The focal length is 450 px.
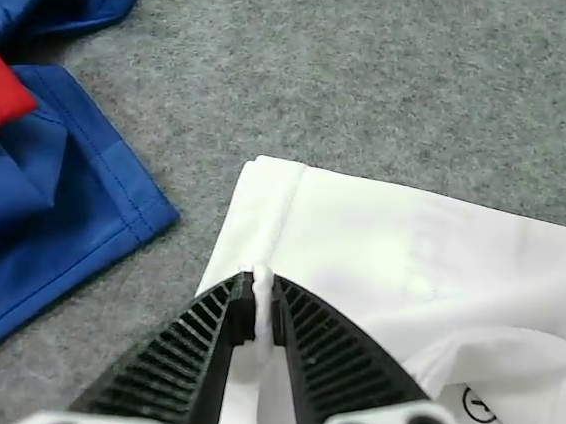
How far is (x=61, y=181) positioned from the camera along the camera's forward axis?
187mm

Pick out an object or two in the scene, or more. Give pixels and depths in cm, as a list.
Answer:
- blue shirt [56, 224]: 17.7 cm

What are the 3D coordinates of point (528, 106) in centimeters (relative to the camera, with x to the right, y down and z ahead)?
(10.9, -4.7, 20.5)

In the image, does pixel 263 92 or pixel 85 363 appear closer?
pixel 85 363

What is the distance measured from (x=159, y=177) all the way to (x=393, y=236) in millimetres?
99

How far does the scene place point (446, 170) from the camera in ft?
0.625

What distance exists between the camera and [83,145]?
0.638ft

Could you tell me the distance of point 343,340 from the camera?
3.96 inches

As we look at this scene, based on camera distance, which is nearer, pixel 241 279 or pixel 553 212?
pixel 241 279

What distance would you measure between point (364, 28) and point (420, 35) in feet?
0.090

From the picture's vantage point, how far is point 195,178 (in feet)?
0.629

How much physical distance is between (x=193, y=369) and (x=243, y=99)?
0.474 ft

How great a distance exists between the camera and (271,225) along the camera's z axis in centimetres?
17.8

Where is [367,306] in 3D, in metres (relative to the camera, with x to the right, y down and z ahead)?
(0.028, 0.032, 0.154)

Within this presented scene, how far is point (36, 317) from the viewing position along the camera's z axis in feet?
0.544

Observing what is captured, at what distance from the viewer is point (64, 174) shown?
18.9 cm

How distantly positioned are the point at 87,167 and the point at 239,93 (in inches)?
2.95

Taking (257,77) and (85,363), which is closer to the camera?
(85,363)
